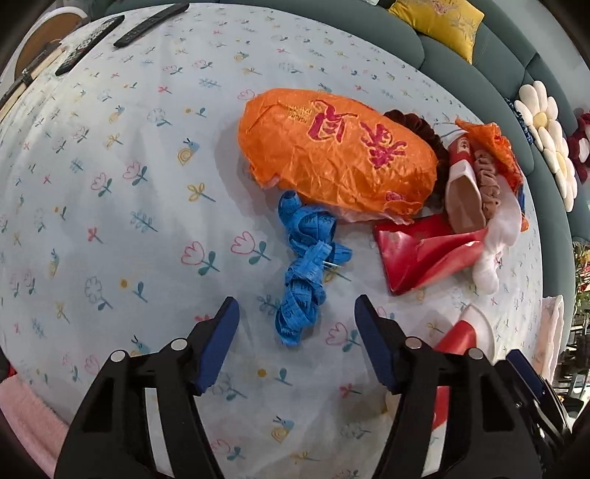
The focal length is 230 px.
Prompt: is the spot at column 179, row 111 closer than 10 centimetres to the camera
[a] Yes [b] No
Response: b

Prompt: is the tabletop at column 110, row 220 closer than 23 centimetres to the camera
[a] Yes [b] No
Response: a

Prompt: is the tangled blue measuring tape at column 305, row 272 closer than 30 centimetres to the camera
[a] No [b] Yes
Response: b

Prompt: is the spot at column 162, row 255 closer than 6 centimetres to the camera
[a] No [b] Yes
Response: a

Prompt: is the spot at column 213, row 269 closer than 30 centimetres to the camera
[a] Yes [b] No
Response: a

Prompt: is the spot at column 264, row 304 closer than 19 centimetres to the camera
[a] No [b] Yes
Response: b

